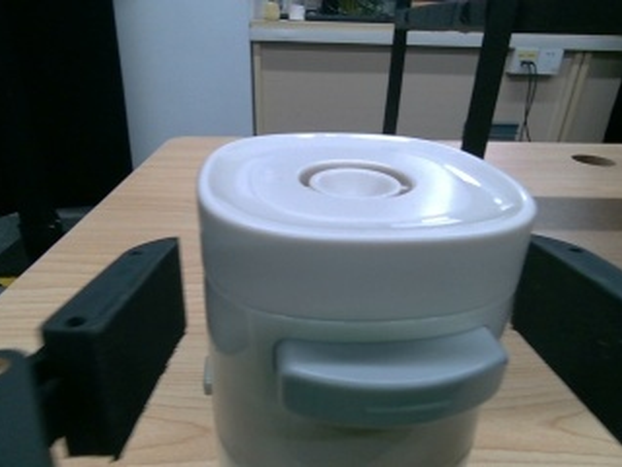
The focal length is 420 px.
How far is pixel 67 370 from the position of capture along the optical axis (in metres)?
0.063

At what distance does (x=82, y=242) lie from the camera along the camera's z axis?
0.341m

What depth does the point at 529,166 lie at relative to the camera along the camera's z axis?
0.511 meters

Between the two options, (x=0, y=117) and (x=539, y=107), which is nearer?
(x=0, y=117)

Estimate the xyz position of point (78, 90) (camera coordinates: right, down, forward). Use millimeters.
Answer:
(-778, -479, 1395)

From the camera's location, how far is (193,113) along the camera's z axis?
163.4 cm

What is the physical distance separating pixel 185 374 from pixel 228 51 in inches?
60.72

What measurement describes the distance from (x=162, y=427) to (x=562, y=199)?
1.320ft

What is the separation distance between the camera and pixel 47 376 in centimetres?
6.4

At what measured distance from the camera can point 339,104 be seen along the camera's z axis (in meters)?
1.627

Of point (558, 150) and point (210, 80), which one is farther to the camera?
point (210, 80)

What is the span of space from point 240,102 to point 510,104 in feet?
3.444

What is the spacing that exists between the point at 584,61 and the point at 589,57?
0.021m

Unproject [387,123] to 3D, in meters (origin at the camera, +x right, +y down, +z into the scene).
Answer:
(0.082, -0.118, 0.455)

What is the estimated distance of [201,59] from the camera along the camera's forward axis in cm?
154.8

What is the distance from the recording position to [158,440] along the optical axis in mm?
174

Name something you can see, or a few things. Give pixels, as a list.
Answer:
- canister (360,292)

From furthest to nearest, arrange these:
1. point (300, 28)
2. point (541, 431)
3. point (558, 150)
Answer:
point (300, 28) > point (558, 150) > point (541, 431)
